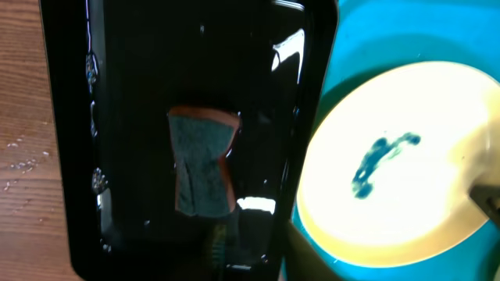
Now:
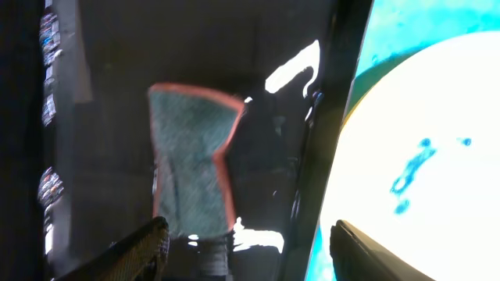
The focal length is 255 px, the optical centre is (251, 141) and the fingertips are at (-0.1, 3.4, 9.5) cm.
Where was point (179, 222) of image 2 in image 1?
[194, 207]
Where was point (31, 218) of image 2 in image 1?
[89, 203]
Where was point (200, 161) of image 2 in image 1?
[207, 165]
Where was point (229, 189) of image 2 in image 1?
[230, 181]
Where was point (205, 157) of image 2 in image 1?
[211, 161]
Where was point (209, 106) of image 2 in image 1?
[213, 126]
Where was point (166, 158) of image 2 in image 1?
[183, 162]
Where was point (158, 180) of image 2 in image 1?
[178, 177]
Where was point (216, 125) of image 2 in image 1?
[218, 139]
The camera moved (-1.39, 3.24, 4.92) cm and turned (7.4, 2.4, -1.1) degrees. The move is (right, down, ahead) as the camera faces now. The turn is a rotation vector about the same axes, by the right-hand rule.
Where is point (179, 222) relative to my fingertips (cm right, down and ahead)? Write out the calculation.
In image 1: (194, 207)
Lens distortion: small
Without the rotation = (194, 207) rotated by (-7.4, -2.4, 1.1) degrees = (178, 243)
Shift in y = 243 - 222 = 21 px
Pixels from centre = 243 - 141 = 102 px
Depth = (focal length * move down - pixels from centre * move ahead) / shift = (255 * 3.24 - 102 * 4.92) / 21 = (826.2 - 501.84) / 21 = 324.36 / 21 = 15.4 cm
Right of the camera = (x - centre x) * depth / focal length = (179 - 251) * 15.4 / 255 = -4.3 cm
Down from the camera = (y - centre y) * depth / focal length = (222 - 141) * 15.4 / 255 = 4.9 cm
Offset = (right, down, depth) - fingertips = (-4.3, 4.9, 15.4) - (-0.1, 3.4, 9.5) = (-4.2, 1.5, 5.9) cm
Would the fingertips close on that exact spot? no
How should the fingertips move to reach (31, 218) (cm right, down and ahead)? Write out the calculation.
In image 1: (89, 203)
Lens distortion: small
Without the rotation = (89, 203) rotated by (-7.4, -2.4, 1.1) degrees = (65, 238)
Shift in x = 65 - 31 = 34 px
Pixels from centre = 65 - 251 = -186 px
Depth = (focal length * move right - pixels from centre * move ahead) / shift = (255 * (-1.39) - (-186) * 4.92) / 34 = (-354.45 - (-915.12)) / 34 = 560.67 / 34 = 16.5 cm
Right of the camera ≈ -14.4 cm
Down from the camera ≈ 5.1 cm
Offset = (right, down, depth) - fingertips = (-14.4, 5.1, 16.5) - (-0.1, 3.4, 9.5) = (-14.3, 1.7, 7.0) cm
Would the fingertips close on that exact spot? no
